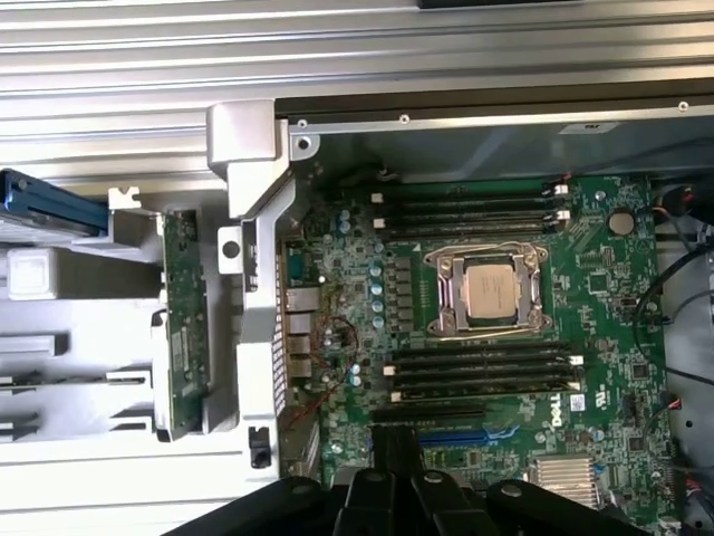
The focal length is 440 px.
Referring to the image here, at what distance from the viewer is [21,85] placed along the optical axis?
0.393 m

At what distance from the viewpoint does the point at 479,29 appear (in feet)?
1.287

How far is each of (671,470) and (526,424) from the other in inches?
4.82

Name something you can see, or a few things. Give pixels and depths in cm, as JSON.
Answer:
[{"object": "gpu", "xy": [183, 325], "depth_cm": 31.5}, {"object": "motherboard", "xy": [601, 258], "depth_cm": 36.0}]

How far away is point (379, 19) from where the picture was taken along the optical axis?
1.292 ft

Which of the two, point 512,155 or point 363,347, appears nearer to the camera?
point 512,155

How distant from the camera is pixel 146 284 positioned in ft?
1.178

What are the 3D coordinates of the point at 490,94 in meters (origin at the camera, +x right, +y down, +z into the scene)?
(0.066, -0.088, 0.215)

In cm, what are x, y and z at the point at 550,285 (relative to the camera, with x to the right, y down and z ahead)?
(16.0, 1.0, 35.9)

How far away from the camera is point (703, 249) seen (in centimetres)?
32.5

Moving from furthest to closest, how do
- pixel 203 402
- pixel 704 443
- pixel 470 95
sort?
pixel 704 443
pixel 203 402
pixel 470 95

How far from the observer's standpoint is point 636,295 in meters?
0.358

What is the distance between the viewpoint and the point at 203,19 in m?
0.395

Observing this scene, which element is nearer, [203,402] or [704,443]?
[203,402]

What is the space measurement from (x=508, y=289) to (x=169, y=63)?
0.357 meters

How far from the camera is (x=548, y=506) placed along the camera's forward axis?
9.3 cm

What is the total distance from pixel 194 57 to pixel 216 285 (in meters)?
0.207

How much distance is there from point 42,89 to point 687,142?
20.24 inches
